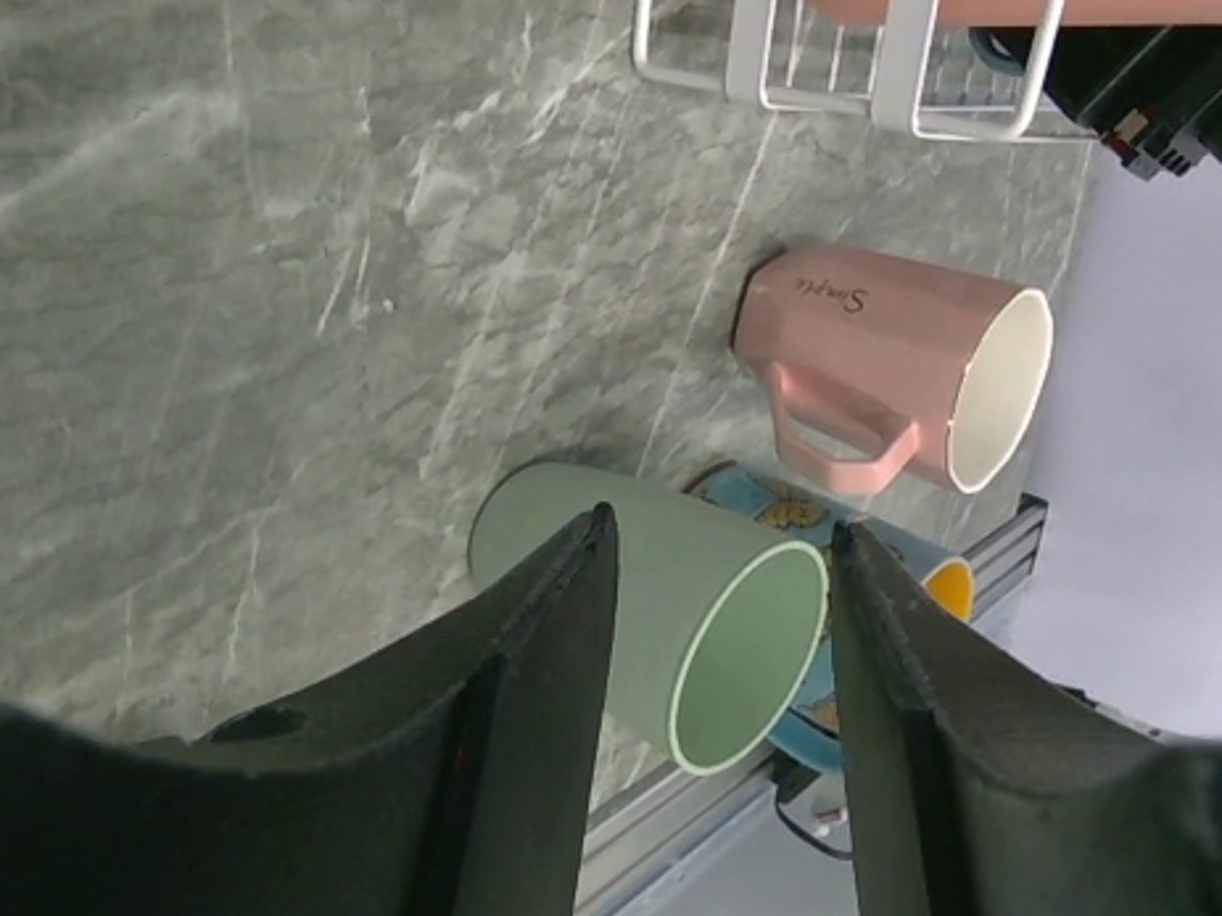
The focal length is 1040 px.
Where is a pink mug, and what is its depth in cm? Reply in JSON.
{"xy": [901, 357], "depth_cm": 37.5}
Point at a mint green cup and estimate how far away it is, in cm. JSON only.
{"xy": [719, 595], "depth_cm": 28.9}
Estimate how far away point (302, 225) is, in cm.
26.6
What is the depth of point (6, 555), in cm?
23.4
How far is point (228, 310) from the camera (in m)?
0.257
